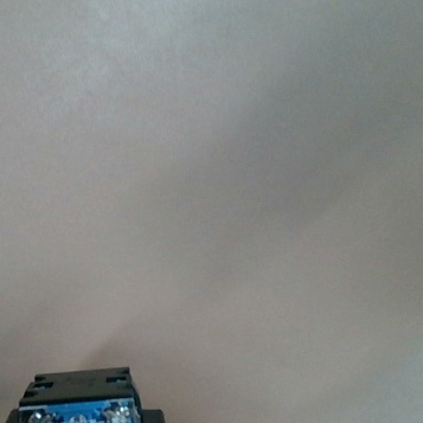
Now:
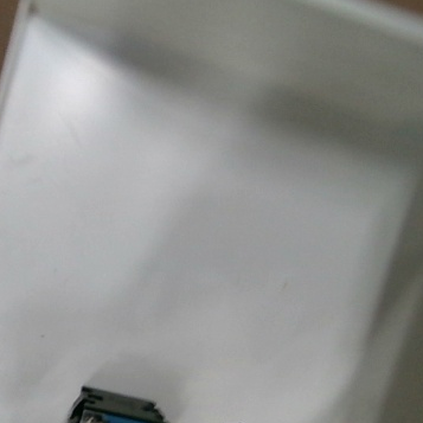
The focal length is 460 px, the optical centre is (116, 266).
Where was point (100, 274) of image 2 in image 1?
out of view
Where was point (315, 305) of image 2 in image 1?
out of view
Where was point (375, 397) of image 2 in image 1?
out of view
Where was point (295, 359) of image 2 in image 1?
out of view
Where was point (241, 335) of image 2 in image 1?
out of view
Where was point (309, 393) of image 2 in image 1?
out of view
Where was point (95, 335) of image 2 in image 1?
out of view
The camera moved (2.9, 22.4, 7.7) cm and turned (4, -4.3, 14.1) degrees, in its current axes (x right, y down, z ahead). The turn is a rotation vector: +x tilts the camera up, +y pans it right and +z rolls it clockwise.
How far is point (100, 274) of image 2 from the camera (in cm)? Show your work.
In image 1: out of view, so can't triangulate
Estimated depth ≈ 22.3 cm
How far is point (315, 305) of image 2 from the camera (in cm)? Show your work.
In image 1: out of view, so can't triangulate
Estimated depth ≈ 23.2 cm
